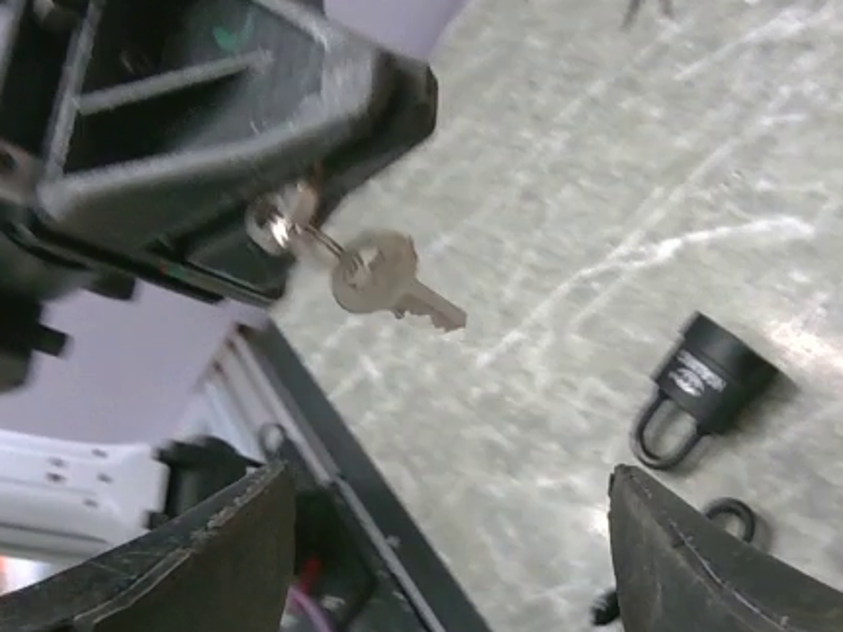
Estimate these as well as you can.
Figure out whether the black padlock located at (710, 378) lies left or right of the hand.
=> right
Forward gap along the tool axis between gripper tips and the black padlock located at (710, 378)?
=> 7.3 inches
